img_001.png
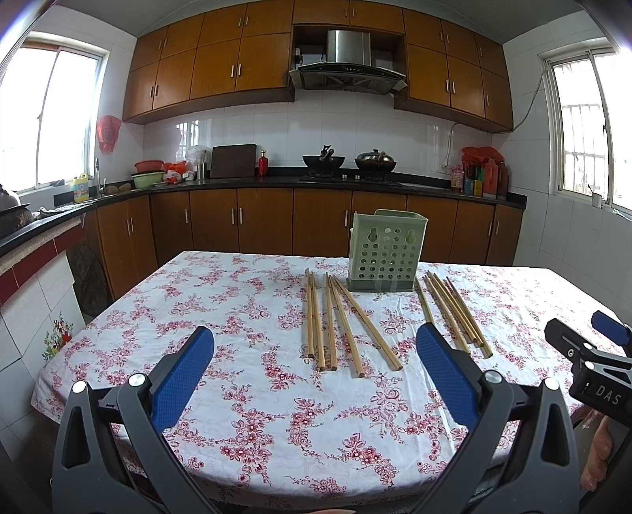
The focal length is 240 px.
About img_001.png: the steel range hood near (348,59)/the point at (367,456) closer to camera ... point at (367,456)
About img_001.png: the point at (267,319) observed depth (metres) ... 0.4
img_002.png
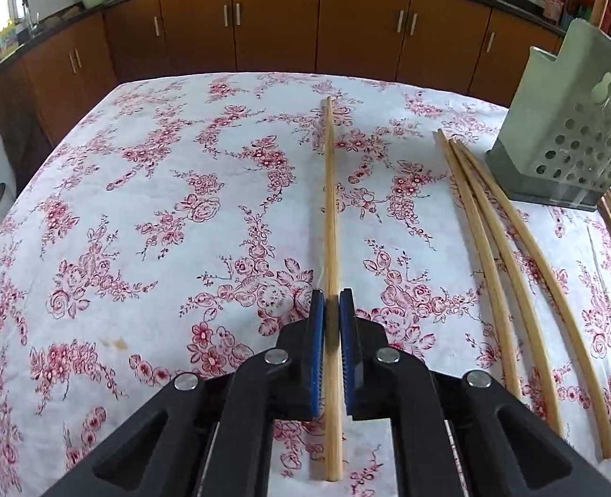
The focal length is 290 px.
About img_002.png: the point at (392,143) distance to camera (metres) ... 0.2
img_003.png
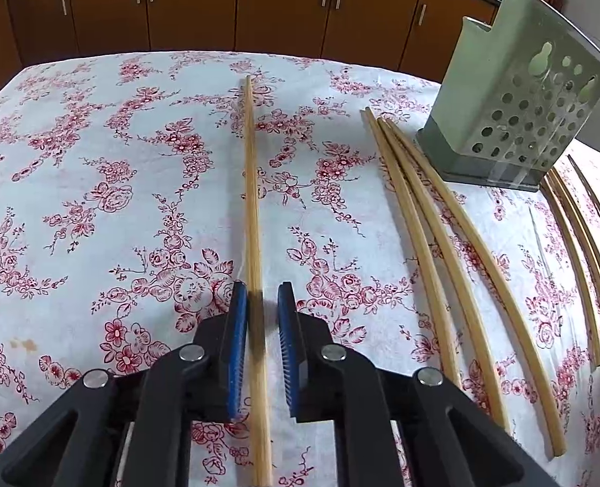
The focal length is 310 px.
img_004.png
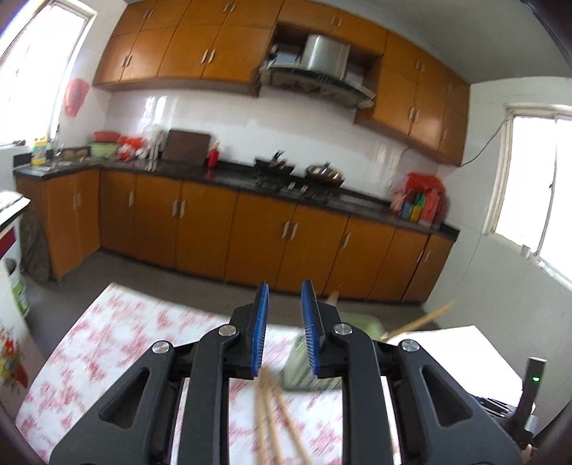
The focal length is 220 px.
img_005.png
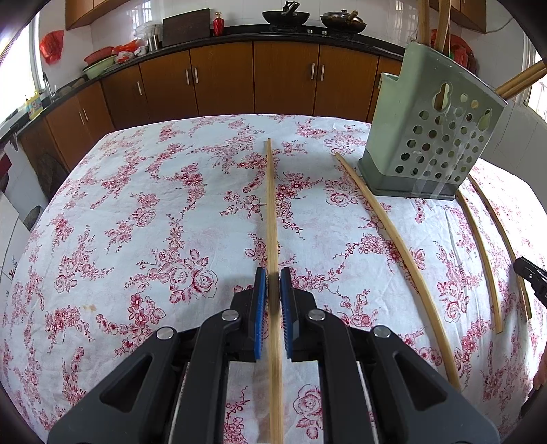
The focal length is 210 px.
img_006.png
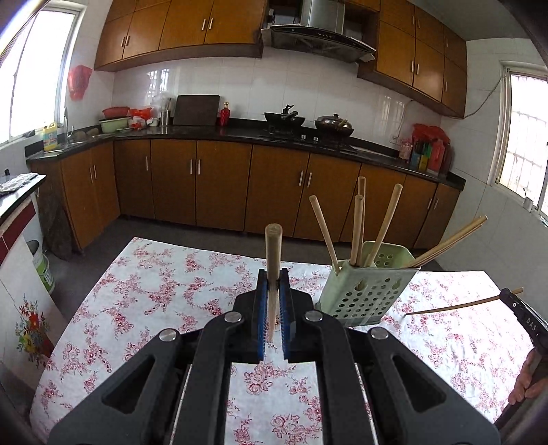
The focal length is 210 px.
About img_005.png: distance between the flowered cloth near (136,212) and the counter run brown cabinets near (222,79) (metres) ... 1.2
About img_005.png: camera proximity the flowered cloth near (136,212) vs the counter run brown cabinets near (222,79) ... flowered cloth
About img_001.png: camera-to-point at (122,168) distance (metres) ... 1.7
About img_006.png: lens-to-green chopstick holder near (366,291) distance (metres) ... 0.3
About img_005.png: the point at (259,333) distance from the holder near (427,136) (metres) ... 0.2
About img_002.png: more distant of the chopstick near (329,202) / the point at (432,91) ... point at (432,91)
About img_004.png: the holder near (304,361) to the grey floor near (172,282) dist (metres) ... 1.5
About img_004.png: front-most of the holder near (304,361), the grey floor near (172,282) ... holder
